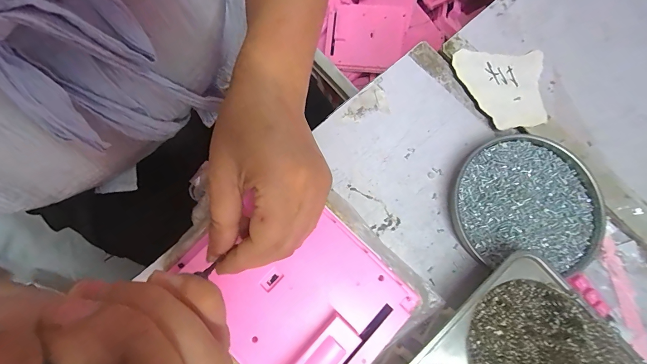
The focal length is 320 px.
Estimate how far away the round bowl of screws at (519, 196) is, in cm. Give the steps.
Edge pixels: (450, 204), (603, 204)
Physical span ≈ 14.9 cm
Apparent span = 603 - 450 = 153 px
Depth = focal length × physical span / apparent span = 320 × 14.9 / 153 = 31.2 cm
